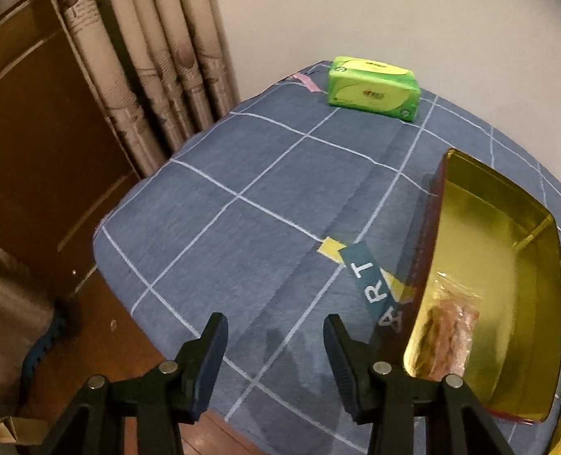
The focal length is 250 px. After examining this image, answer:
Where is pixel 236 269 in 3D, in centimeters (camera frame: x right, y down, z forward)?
(-3.8, 3.6, 21.2)

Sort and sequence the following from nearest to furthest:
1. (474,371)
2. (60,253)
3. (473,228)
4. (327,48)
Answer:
(474,371) < (473,228) < (327,48) < (60,253)

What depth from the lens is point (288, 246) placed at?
0.220 m

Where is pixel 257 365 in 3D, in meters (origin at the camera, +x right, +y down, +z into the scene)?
(-0.016, 0.100, 0.164)

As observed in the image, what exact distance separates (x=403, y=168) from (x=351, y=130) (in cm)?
9.0

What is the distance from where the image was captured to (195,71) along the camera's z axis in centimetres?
61.8

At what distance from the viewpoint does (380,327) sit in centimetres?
17.4

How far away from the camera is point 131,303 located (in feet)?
0.649

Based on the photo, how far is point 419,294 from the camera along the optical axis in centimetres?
14.5

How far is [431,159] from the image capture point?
0.277 metres

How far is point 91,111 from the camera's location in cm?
53.7

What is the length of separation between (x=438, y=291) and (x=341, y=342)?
0.138m

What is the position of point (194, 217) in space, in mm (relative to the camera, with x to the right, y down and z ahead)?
(-88, -12, 248)

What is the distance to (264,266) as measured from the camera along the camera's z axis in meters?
0.211

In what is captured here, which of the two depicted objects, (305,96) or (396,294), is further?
(305,96)

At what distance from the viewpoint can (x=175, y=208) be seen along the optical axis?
257mm

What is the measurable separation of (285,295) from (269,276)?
21mm

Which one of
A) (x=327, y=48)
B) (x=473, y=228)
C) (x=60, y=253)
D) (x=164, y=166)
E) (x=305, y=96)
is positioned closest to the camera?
(x=473, y=228)

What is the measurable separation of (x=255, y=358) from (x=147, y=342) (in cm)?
68.9

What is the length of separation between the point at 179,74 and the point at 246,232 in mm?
648

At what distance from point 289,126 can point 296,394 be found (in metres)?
0.311

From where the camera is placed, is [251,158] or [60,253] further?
[60,253]
